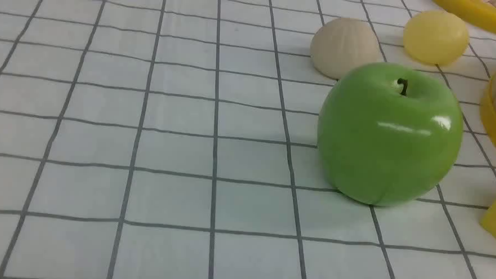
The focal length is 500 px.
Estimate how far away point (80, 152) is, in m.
0.296
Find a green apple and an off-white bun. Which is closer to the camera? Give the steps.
Green apple: pixel (389, 133), depth ≈ 26.0 cm
Off-white bun: pixel (344, 48), depth ≈ 38.1 cm
Depths: 26.0 < 38.1
Closer to the camera: green apple
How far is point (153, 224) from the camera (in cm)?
26.8
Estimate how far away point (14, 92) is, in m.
0.324
